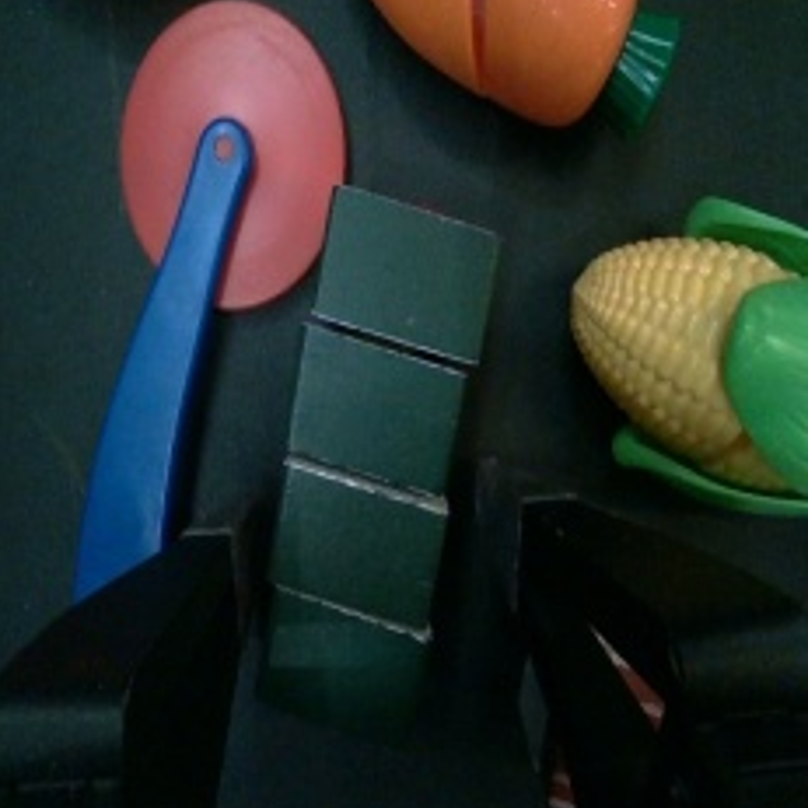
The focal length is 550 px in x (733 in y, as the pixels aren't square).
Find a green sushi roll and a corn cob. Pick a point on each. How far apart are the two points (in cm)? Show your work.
Green sushi roll: at (369, 417), depth: about 11.6 cm
Corn cob: at (694, 341), depth: about 11.0 cm
Difference across the image: about 6.7 cm
Depth difference = 11.6 - 11.0 = 0.6 cm
Distance = sqrt(difference across the image^2 + depth difference^2) = sqrt(6.7^2 + 0.6^2) = 6.7 cm
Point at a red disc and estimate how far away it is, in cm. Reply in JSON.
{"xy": [288, 145], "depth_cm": 13.6}
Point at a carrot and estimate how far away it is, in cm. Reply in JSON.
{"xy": [505, 26], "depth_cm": 11.5}
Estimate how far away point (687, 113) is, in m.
0.139
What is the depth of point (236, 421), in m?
0.151
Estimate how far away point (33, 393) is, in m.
0.152
